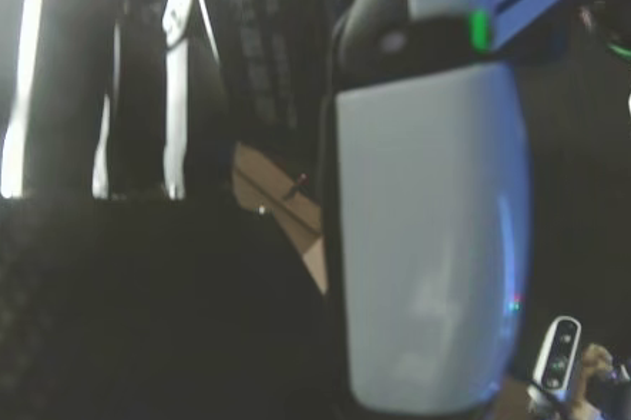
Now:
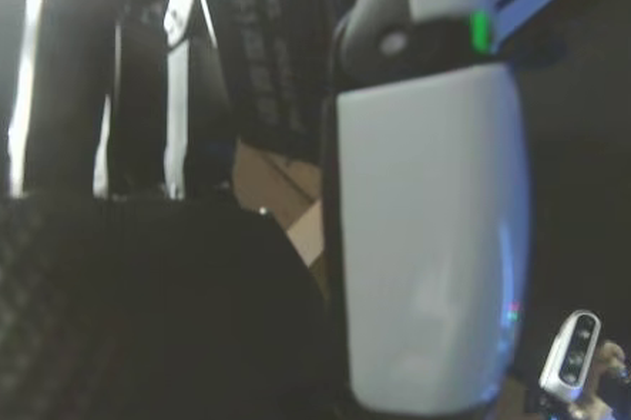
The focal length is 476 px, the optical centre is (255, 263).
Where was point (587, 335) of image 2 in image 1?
[569, 339]
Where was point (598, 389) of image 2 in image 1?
[586, 392]
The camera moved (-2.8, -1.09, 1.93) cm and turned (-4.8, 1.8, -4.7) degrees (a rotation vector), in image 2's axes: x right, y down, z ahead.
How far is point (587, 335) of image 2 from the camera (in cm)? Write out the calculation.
Match in image 1: (569, 339)
Lens distortion: too large to triangulate
Estimated depth: about 41.2 cm
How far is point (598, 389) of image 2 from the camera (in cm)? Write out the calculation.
Match in image 1: (586, 392)
Lens distortion: too large to triangulate
Estimated depth: about 41.0 cm
